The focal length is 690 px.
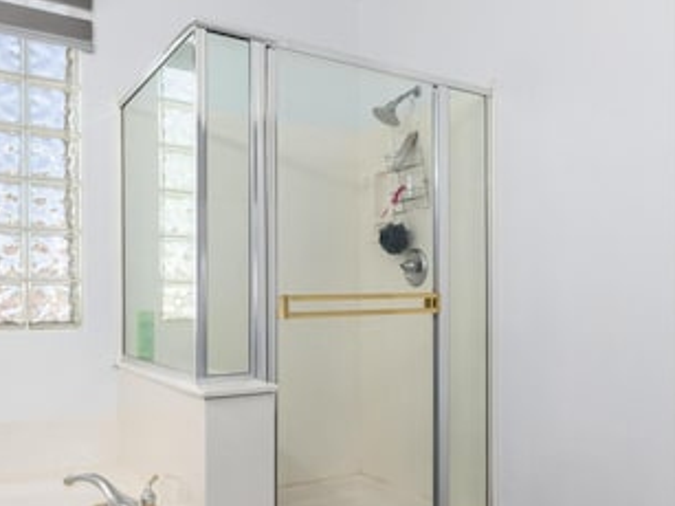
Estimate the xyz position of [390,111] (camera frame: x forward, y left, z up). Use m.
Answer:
(2.50, -0.20, 0.51)

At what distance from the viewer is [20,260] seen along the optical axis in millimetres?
2654

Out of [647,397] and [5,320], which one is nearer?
[647,397]

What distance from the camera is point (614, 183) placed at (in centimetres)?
207

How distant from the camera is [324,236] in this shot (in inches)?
92.8

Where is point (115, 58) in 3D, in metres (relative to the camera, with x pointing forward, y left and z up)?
(2.81, 0.88, 0.77)

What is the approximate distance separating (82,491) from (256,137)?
4.49ft

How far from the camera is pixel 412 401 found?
8.34 feet

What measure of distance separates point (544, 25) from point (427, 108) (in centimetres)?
49

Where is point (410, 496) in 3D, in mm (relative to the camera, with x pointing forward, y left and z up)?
(2474, -266, -877)

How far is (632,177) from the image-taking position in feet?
6.59

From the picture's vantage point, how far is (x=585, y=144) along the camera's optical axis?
2166mm

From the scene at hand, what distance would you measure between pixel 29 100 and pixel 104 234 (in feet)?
1.86

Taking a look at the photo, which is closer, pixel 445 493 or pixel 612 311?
pixel 612 311

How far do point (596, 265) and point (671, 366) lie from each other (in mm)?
386

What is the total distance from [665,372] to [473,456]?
849 mm

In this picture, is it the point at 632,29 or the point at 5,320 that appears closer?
the point at 632,29

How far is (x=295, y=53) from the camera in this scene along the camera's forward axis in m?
2.23

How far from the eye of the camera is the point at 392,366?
2512 mm

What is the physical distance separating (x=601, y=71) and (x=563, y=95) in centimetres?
16

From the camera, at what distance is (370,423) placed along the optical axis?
2590 mm
